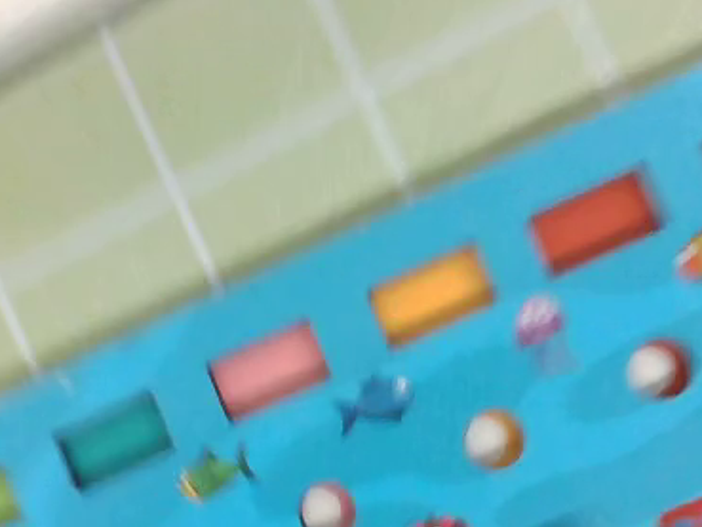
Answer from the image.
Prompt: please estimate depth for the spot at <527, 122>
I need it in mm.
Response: ~259 mm

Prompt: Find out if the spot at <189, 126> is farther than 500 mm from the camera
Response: No

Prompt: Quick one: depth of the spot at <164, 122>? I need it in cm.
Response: ~26.9 cm

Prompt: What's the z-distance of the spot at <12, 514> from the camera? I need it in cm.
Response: ~25.9 cm

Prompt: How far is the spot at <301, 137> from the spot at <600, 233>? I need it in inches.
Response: ~2.7 in

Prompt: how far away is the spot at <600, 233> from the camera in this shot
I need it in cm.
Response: ~25.2 cm

